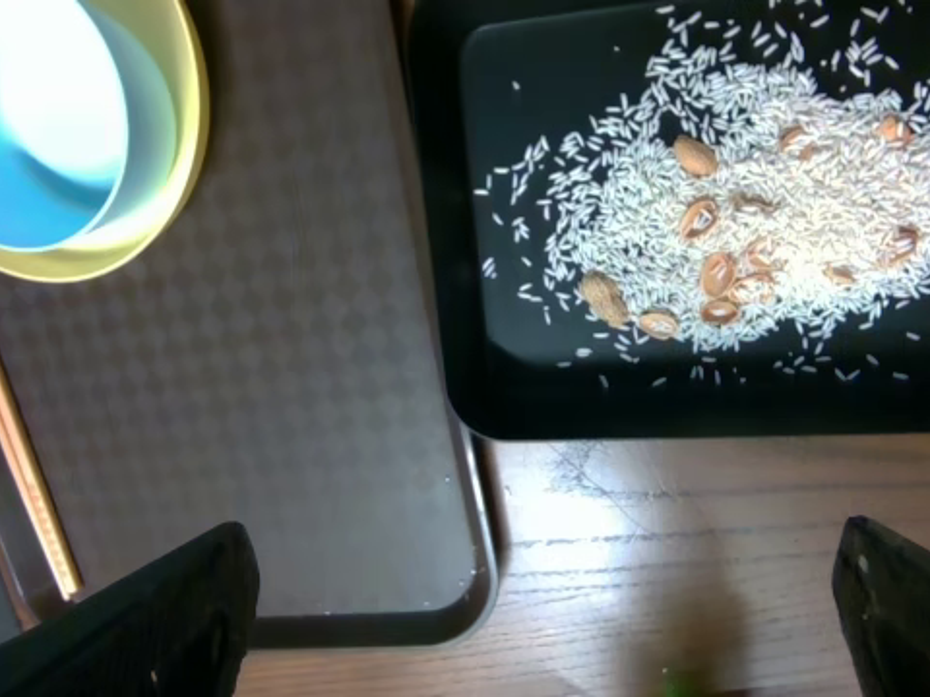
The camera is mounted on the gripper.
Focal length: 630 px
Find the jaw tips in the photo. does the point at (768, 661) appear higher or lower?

Lower.

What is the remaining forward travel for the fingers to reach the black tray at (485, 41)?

About 9 in.

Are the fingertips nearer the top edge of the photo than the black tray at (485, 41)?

No.

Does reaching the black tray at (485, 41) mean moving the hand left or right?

Left.

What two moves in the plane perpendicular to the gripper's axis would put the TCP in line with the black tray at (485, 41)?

Left: 1 in, up: 3 in.

